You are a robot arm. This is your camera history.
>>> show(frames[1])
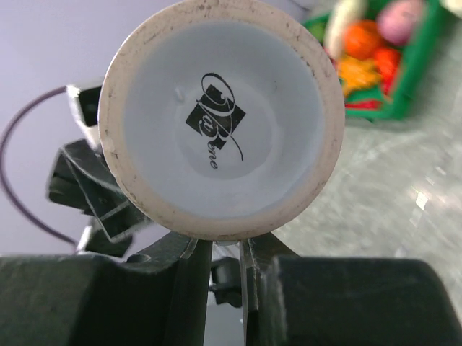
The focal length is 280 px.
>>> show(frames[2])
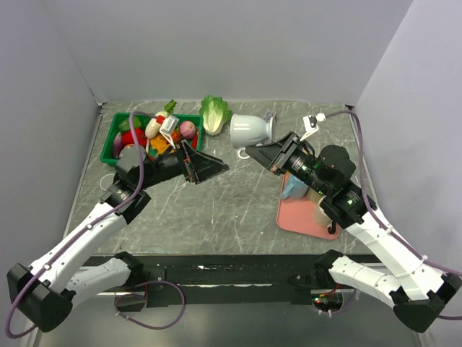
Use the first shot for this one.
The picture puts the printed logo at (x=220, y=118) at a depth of 9.3 centimetres.
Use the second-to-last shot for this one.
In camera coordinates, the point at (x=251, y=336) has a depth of 6.6 centimetres.
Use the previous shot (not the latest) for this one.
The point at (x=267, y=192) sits 9.0 centimetres from the camera.
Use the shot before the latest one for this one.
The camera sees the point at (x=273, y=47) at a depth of 8.7 centimetres.
